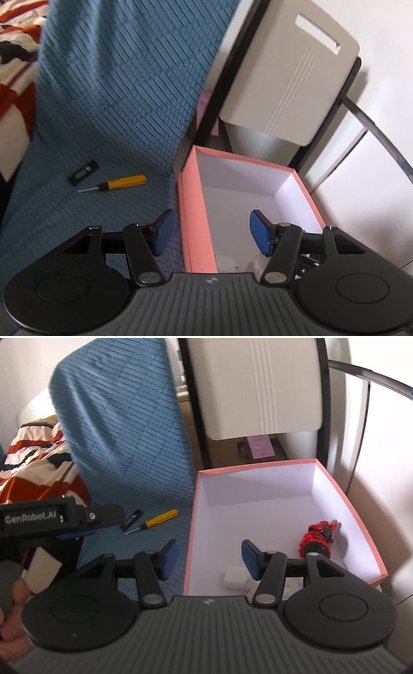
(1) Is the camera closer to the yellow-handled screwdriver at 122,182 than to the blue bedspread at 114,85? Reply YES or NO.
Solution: NO.
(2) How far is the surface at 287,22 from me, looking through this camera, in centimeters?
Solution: About 33.6 cm.
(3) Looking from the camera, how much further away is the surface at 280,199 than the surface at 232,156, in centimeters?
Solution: About 8.8 cm.
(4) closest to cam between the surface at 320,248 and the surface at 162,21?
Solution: The surface at 320,248.
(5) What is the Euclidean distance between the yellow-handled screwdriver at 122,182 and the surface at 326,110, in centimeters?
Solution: About 53.9 cm.
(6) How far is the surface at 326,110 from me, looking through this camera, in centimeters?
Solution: About 48.1 cm.
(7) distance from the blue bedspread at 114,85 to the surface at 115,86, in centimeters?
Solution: About 0.3 cm.
